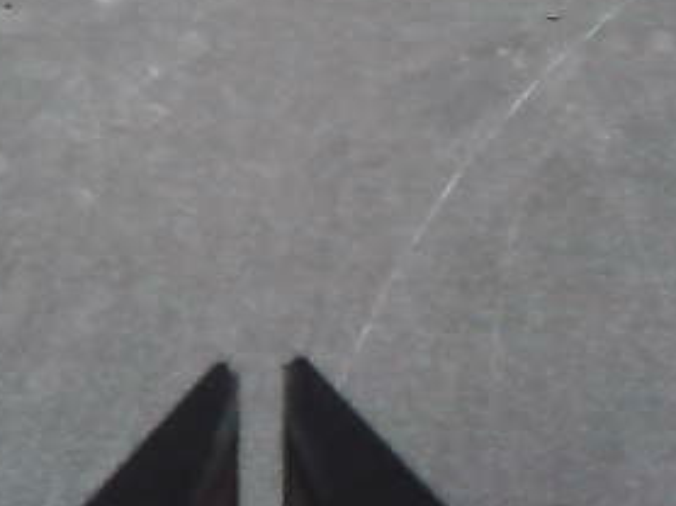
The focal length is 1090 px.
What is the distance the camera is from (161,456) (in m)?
0.099

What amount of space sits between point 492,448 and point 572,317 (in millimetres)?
57

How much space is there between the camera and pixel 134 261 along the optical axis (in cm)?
31.9

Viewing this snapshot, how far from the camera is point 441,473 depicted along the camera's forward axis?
271 mm

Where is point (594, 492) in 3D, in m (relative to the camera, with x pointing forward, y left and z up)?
(0.271, -0.060, -0.056)

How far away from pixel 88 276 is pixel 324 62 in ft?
0.483

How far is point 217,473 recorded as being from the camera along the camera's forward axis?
0.099 metres

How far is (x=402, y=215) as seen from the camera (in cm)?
34.7

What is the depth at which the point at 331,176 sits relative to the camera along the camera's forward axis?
360 millimetres

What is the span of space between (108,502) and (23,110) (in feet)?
1.004

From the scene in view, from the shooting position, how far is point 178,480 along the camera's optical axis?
0.095m

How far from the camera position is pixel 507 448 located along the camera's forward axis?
0.913 ft

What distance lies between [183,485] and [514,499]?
185 millimetres

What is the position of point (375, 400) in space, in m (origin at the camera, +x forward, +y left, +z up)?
(0.286, -0.009, -0.037)

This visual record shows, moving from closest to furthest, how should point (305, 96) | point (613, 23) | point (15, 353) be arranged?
1. point (15, 353)
2. point (305, 96)
3. point (613, 23)

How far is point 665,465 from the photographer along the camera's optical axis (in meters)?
0.279

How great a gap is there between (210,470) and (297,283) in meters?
0.221

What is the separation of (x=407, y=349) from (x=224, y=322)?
5.0cm

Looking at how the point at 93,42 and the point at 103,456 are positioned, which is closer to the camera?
the point at 103,456

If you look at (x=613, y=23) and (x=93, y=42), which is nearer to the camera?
(x=93, y=42)

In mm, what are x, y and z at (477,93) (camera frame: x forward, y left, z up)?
(408, -52, 59)

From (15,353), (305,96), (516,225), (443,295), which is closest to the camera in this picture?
(15,353)

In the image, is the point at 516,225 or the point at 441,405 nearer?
the point at 441,405
